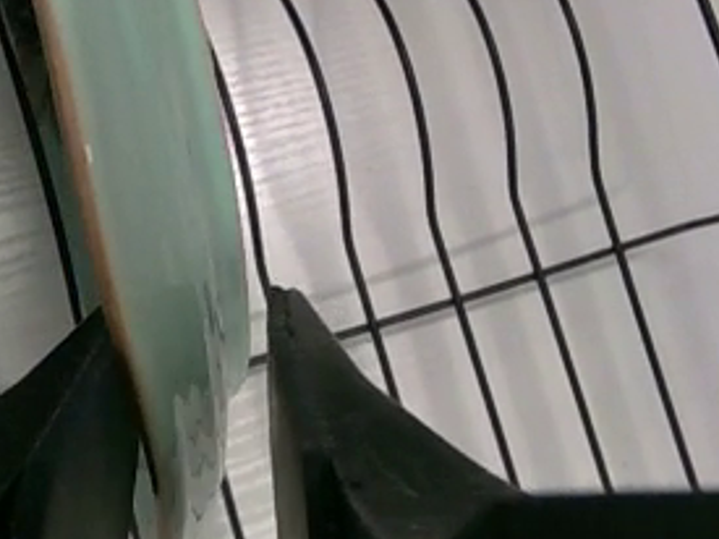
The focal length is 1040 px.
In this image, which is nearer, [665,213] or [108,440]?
[108,440]

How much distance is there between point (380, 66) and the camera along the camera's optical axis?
32.4cm

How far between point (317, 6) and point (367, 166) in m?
0.052

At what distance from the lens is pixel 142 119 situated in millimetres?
123

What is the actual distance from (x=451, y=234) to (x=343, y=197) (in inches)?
1.45

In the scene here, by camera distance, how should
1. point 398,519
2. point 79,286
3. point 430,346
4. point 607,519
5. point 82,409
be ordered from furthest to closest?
point 430,346
point 79,286
point 82,409
point 398,519
point 607,519

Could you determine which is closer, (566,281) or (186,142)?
(186,142)

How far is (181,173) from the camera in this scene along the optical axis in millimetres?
132

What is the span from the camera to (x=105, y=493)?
0.116 metres

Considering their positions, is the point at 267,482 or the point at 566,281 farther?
the point at 566,281

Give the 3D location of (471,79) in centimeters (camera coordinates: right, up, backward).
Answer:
(3.5, 6.1, -33.4)

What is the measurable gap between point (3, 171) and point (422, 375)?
13.7cm

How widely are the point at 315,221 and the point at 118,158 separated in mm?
193

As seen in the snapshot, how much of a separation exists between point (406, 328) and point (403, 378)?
0.015 m

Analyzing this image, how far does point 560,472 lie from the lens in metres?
0.331

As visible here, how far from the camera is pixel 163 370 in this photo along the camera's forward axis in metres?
0.129

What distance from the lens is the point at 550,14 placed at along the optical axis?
13.63 inches

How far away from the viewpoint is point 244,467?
29.7 cm

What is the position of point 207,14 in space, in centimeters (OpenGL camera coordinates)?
(-4.6, 7.7, -30.7)

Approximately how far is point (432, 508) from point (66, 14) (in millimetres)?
69

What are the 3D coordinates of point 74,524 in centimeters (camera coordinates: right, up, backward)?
(-2.7, -2.4, -9.8)

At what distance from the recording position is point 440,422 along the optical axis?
0.318 metres

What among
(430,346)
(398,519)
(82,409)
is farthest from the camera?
(430,346)
